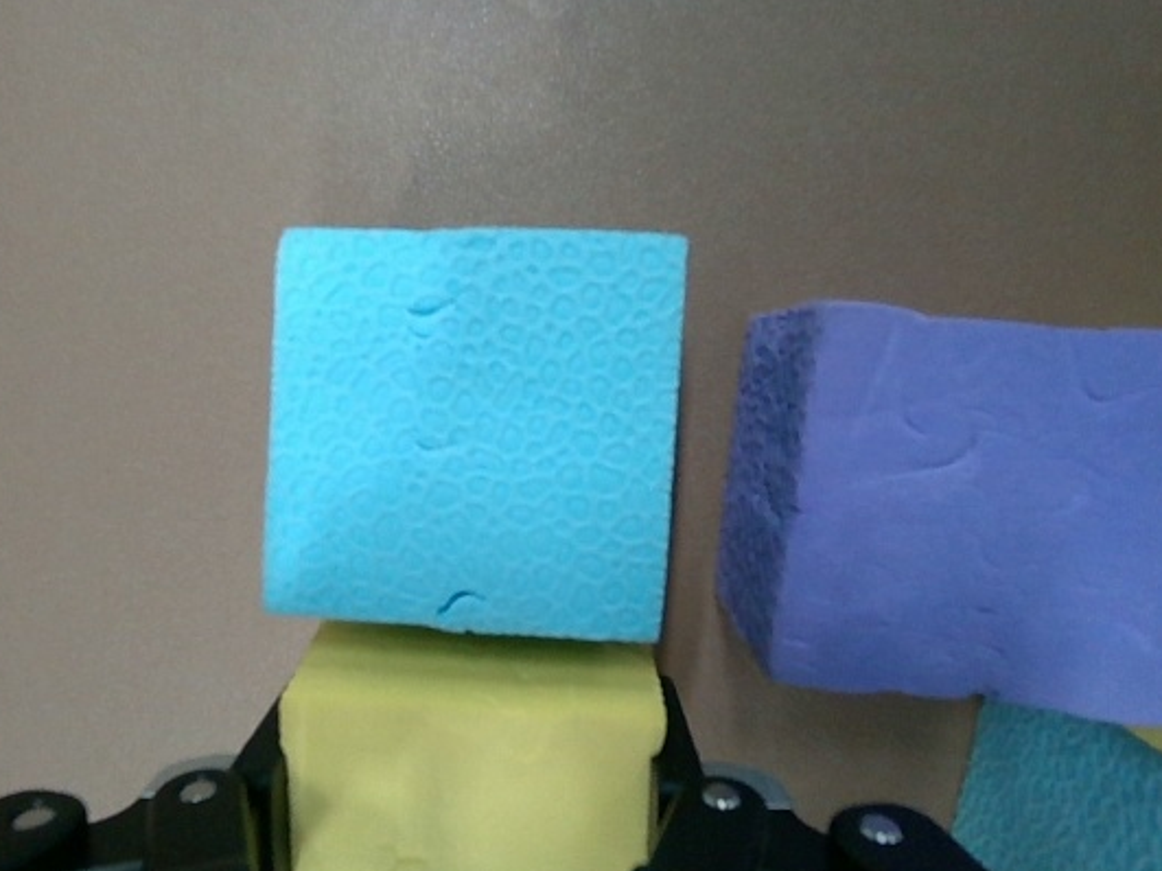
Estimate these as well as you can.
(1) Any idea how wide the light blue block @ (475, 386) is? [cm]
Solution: 5.8 centimeters.
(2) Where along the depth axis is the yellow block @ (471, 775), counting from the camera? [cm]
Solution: 12.9 centimeters.
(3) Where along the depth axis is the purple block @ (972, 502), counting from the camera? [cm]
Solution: 12.2 centimeters.
